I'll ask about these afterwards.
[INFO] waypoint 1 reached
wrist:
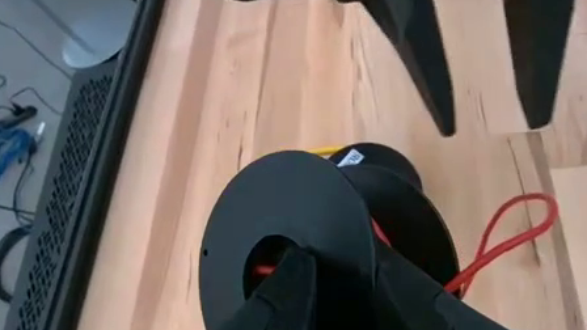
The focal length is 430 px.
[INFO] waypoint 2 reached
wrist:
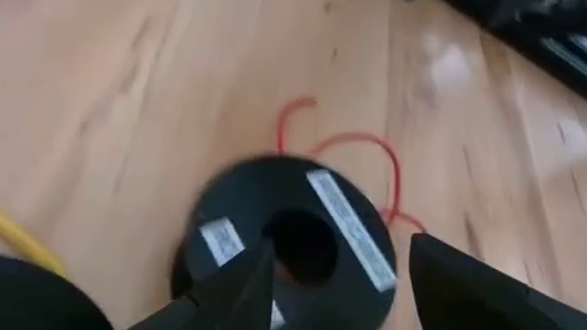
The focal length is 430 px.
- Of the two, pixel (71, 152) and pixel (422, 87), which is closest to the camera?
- The closer one is pixel (71, 152).
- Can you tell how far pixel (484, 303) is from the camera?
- Around 2.7 inches.
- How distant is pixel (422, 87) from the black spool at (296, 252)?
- My estimate is 7.1 inches.
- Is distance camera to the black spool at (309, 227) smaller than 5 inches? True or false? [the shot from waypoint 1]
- true
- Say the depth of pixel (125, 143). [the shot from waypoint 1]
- 16.5 inches from the camera.
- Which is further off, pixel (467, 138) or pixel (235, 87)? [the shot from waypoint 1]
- Pixel (235, 87) is the farther one.
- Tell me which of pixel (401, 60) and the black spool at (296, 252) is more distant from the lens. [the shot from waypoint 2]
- The more distant is pixel (401, 60).
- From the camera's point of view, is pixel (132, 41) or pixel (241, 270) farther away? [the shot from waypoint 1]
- Pixel (132, 41) is deeper.
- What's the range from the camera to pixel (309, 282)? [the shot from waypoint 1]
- I'd estimate 3.0 inches.
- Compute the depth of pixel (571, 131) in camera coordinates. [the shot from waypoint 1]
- Estimated at 11.2 inches.
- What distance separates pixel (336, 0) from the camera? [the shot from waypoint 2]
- Looks like 11.2 inches.
